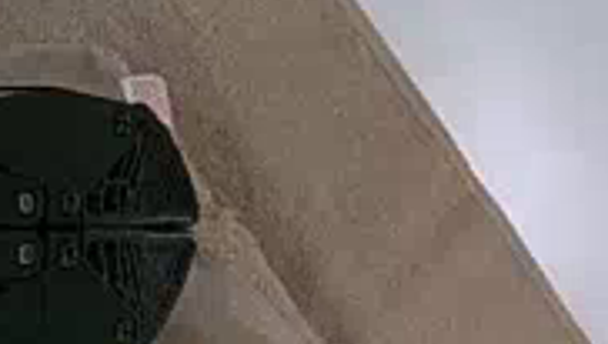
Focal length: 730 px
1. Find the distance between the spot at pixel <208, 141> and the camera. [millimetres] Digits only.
311
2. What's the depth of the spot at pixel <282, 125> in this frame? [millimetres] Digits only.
326
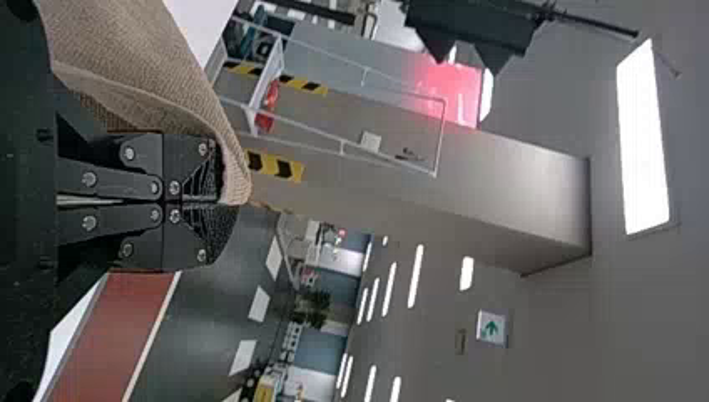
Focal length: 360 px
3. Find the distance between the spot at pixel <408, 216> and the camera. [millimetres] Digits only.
2490
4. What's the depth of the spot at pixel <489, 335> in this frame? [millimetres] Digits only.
2973
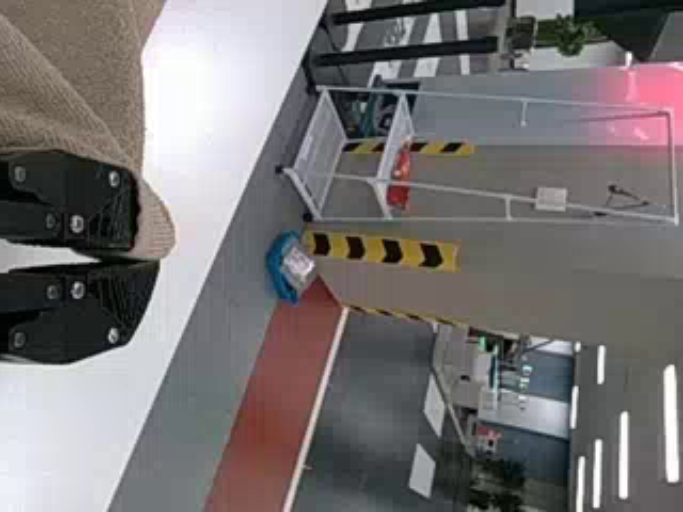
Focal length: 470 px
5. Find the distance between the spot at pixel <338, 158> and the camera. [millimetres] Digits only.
2613
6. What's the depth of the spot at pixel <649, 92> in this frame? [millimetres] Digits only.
2405
